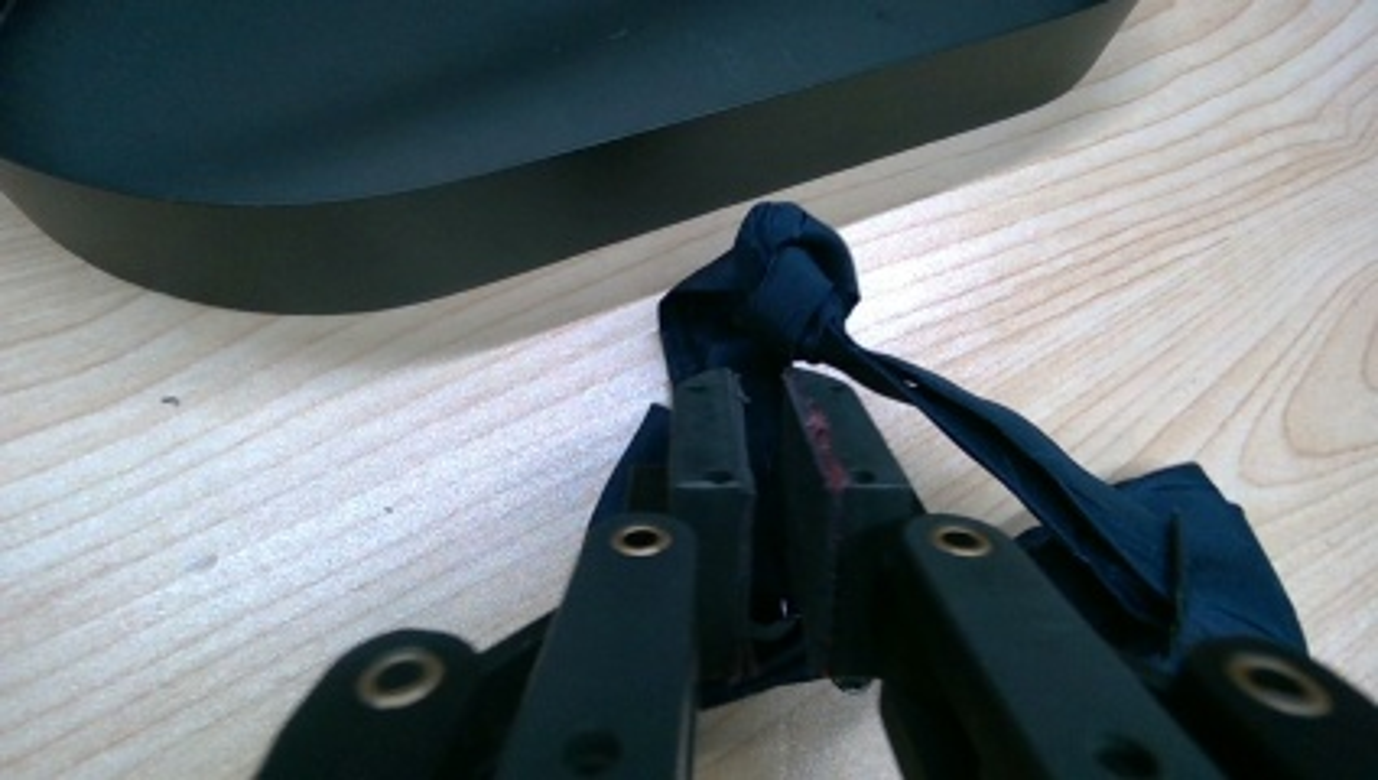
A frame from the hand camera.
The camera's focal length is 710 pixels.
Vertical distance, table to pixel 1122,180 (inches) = 0
